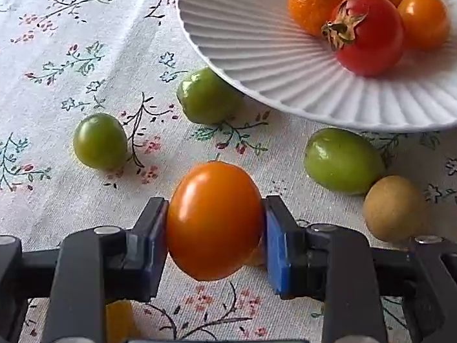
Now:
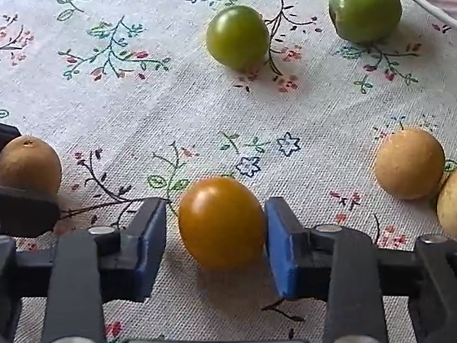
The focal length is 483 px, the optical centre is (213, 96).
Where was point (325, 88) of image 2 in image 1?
[181, 173]
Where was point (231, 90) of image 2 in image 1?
[102, 189]
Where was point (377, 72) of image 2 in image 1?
[228, 148]
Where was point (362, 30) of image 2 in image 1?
[207, 114]
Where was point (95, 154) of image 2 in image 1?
hidden
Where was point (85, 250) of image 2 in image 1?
on the gripper
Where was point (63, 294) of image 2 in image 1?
on the gripper
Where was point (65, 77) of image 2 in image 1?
out of view
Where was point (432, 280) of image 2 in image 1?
on the gripper
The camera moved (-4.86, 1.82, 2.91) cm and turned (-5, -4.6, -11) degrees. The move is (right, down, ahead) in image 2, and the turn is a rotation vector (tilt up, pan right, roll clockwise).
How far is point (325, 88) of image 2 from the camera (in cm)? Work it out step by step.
In image 1: (181, 173)
Lens distortion: small
Without the rotation = (181, 173) rotated by (5, 4.6, 11) degrees = (210, 127)
Disparity in x = 210 - 325 = -115 px
Pixels from centre = 210 - 213 = -3 px
Depth = (focal length × move right - pixels from centre × move ahead) / disparity = (483 × (-4.86) - (-3) × 2.91) / (-115) = (-2347.38 - (-8.73)) / (-115) = -2338.65 / (-115) = 20.3 cm
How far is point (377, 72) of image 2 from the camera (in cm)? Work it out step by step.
In image 1: (228, 148)
Lens distortion: too large to triangulate
Estimated depth ≈ 20.2 cm
